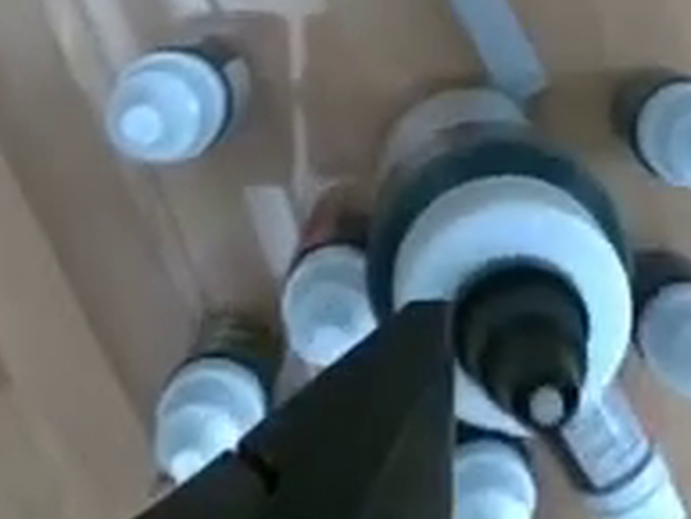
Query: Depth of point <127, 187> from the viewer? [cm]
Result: Approximately 23.2 centimetres.
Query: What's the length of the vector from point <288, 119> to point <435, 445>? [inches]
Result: 5.6 inches or so.
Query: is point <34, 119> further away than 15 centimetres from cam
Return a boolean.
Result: true
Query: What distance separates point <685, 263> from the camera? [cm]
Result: It's roughly 22.5 centimetres from the lens.
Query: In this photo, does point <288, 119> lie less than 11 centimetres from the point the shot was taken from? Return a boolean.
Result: false
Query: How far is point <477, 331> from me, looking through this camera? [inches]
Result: The camera is 5.2 inches from point <477, 331>.
